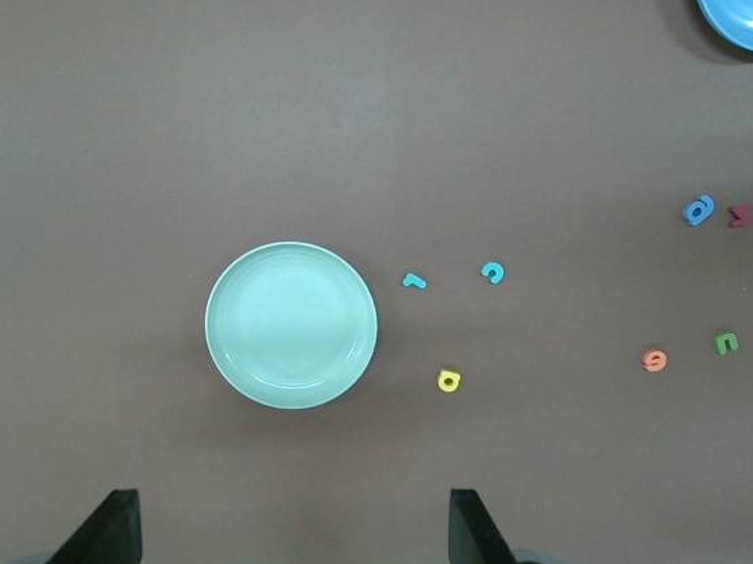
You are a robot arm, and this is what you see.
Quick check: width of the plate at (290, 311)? about 19.8 centimetres
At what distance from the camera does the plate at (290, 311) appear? about 62.1 centimetres
